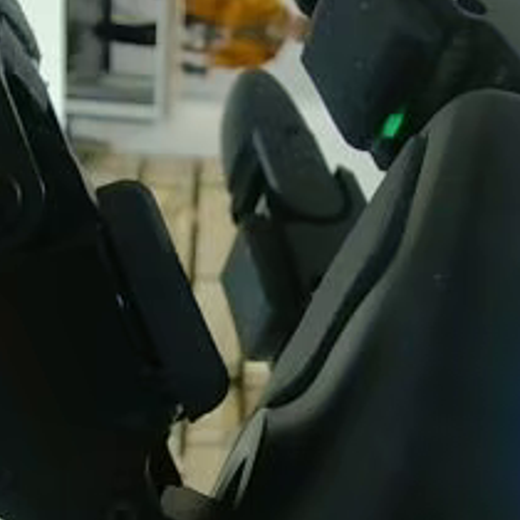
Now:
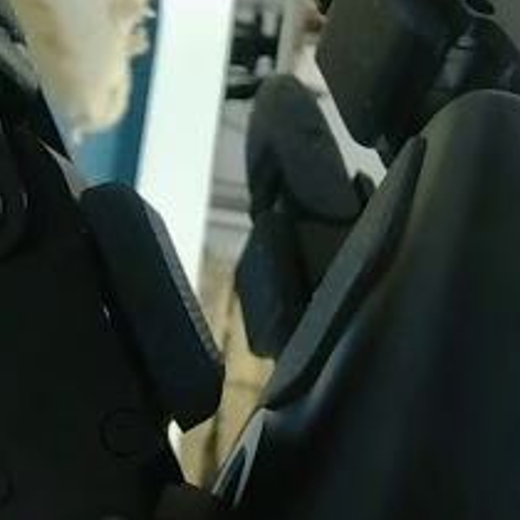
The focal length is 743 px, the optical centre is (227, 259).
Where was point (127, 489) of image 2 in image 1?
on the gripper
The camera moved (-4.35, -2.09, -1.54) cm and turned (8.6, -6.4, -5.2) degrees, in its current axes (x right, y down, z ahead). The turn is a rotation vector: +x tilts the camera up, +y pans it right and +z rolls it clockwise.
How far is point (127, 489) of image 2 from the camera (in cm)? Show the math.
In image 1: it moves with the camera, so can't triangulate
Depth ~ 6.9 cm
